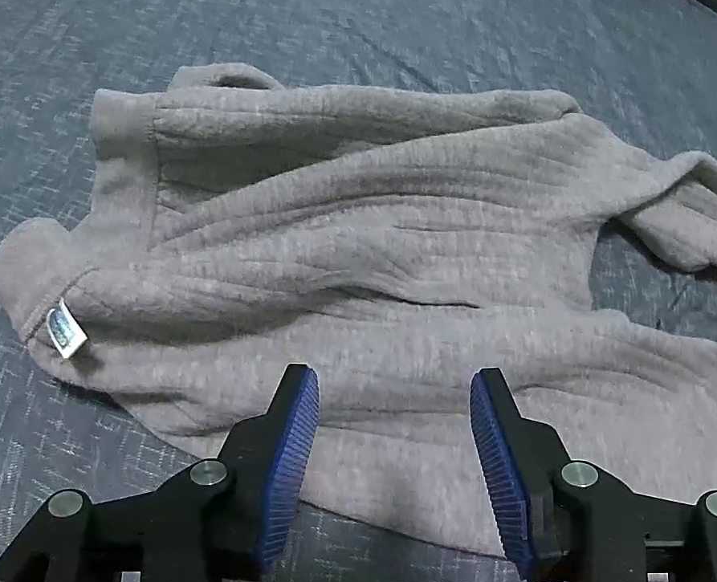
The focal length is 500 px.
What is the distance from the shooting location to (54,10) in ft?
1.093

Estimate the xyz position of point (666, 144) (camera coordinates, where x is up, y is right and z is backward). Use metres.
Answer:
(0.152, 0.329, -0.438)

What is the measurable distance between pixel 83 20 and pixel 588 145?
0.430 meters

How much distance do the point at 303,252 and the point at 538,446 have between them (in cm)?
15.7

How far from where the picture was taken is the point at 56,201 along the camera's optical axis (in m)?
0.255

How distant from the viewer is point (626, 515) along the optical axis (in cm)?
6.5

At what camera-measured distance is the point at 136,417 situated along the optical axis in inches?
8.40

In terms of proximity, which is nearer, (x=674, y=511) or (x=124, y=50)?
(x=674, y=511)

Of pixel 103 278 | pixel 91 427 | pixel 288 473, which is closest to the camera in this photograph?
pixel 288 473

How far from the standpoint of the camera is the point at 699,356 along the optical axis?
0.279 m

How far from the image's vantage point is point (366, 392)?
0.712ft

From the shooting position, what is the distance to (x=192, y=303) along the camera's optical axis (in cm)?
20.1

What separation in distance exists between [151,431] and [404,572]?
0.447 feet

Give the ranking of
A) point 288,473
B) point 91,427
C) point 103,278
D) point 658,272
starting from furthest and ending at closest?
point 658,272, point 91,427, point 103,278, point 288,473

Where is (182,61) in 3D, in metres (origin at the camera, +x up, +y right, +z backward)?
(0.173, -0.138, -0.335)

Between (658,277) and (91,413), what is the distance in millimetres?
405

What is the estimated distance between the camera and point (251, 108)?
0.236m

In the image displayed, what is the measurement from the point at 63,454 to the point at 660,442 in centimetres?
32.5

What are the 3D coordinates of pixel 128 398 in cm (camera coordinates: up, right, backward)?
(-5.2, -10.7, -21.0)

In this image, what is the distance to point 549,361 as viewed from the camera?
24.3 cm

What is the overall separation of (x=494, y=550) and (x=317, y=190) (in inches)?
8.23

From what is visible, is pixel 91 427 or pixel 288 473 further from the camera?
pixel 91 427
